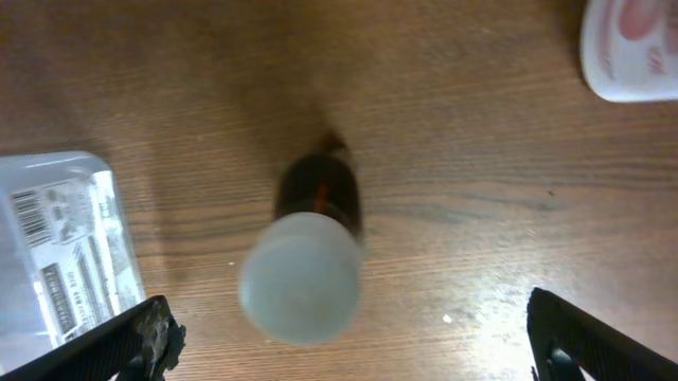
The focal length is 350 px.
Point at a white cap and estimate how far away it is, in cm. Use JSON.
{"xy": [300, 273], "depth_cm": 8.2}
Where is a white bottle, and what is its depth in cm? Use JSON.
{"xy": [629, 33], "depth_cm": 13.8}
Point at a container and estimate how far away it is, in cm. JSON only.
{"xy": [69, 273], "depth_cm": 14.9}
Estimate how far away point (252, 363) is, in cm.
21.7
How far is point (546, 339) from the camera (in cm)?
7.9
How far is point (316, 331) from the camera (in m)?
0.09
